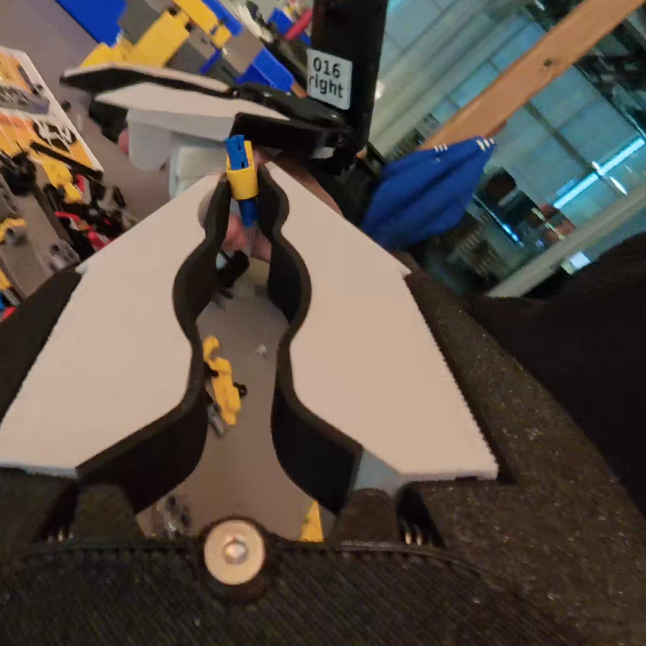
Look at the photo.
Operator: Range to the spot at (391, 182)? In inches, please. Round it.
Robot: 81 in
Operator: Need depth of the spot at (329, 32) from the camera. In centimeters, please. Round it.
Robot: 28 cm
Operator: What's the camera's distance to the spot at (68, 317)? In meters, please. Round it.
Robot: 0.08 m
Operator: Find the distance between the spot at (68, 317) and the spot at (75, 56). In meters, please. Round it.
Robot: 0.45 m
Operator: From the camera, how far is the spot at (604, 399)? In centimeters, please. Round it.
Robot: 32 cm
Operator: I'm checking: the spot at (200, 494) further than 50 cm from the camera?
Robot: no
